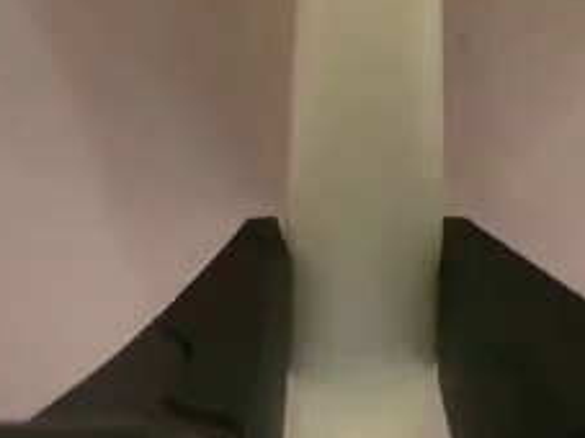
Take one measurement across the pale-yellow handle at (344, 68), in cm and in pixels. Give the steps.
True span: about 1.7 cm
Edge pixels: (292, 68), (441, 68)
Apparent span = 441 - 292 = 149 px
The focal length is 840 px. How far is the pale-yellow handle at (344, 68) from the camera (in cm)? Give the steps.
Distance from the camera = focal length * true span / apparent span = 840 * 1.7 / 149 = 9.6 cm
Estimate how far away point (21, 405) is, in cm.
13.1
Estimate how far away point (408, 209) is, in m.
0.094
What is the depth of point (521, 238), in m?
0.122
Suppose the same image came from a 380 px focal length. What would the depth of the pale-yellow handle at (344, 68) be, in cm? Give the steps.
Distance from the camera = focal length * true span / apparent span = 380 * 1.7 / 149 = 4.3 cm
